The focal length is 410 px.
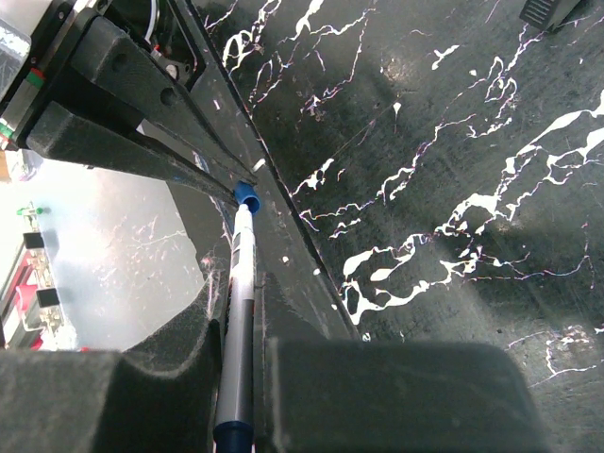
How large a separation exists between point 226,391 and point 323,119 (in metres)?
0.227

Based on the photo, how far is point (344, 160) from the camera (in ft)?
0.878

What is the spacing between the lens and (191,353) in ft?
0.233

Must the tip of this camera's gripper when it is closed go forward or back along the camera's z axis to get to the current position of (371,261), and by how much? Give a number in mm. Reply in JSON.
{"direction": "forward", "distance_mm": 111}

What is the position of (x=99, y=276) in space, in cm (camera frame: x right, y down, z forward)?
(-26.9, 6.6, 52.0)

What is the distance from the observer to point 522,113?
0.203 m

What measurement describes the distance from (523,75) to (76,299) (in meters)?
0.608

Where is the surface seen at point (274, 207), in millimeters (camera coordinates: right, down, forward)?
(-22, -15, 313)

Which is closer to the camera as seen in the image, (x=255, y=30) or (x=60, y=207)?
(x=255, y=30)

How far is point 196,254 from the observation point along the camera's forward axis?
1.227ft

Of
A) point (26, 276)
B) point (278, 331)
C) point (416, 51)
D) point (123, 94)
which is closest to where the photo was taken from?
point (278, 331)

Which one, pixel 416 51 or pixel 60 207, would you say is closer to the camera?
pixel 416 51

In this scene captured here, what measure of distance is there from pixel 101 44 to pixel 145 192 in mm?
298

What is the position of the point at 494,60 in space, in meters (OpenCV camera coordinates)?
(0.095, -0.082, 0.210)

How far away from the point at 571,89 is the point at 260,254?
21.9cm

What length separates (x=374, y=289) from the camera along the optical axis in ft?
0.849

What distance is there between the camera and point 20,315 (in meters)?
0.709

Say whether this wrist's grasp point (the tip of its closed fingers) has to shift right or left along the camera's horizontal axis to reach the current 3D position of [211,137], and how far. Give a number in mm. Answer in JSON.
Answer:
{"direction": "left", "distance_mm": 27}

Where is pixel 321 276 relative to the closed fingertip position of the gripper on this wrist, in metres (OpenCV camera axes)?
(0.034, 0.015, 0.140)

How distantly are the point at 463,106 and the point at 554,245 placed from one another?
82mm

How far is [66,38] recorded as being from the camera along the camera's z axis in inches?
5.72

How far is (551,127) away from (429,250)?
0.270 feet

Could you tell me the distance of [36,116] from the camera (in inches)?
5.85

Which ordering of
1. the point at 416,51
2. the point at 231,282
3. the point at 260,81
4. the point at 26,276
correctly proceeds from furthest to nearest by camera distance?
the point at 26,276, the point at 260,81, the point at 416,51, the point at 231,282

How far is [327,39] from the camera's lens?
10.70 inches

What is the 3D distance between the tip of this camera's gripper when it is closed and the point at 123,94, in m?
0.093

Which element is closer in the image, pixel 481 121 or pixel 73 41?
pixel 73 41
